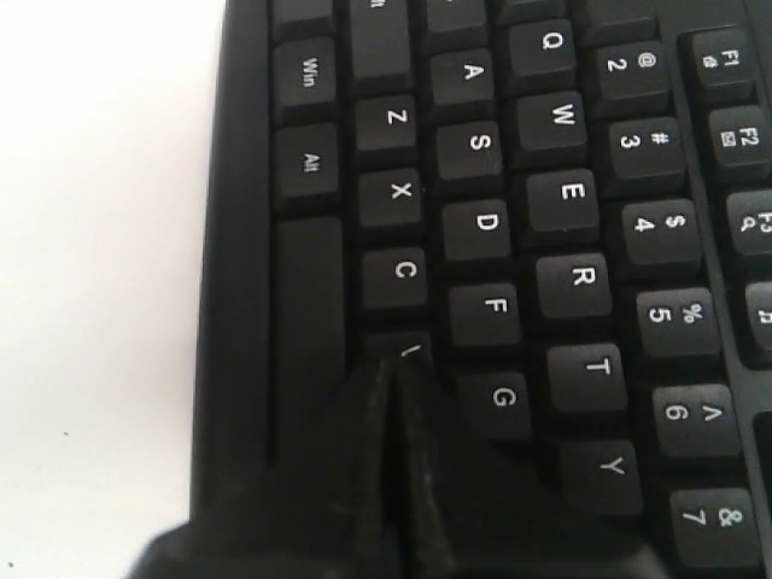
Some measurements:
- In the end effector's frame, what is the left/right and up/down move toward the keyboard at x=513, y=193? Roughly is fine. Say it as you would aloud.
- right: three centimetres, then up: four centimetres
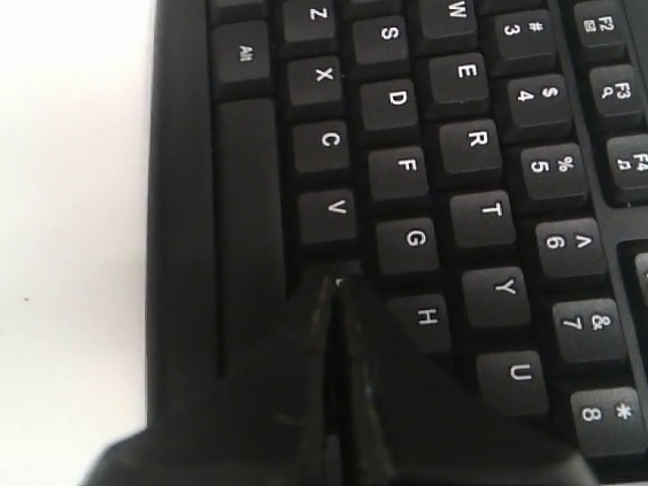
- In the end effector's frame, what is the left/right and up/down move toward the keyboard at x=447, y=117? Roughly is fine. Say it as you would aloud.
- right: three centimetres, then up: four centimetres
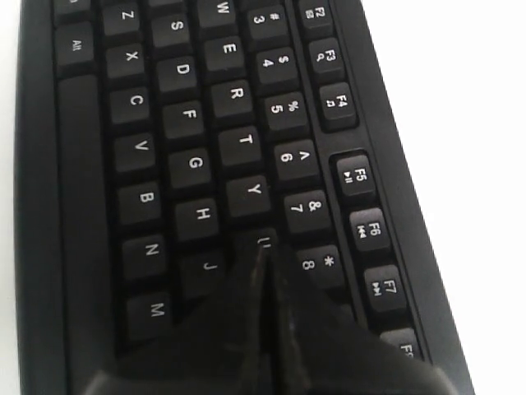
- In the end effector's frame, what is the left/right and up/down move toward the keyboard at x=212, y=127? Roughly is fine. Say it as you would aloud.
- left: two centimetres, then up: four centimetres
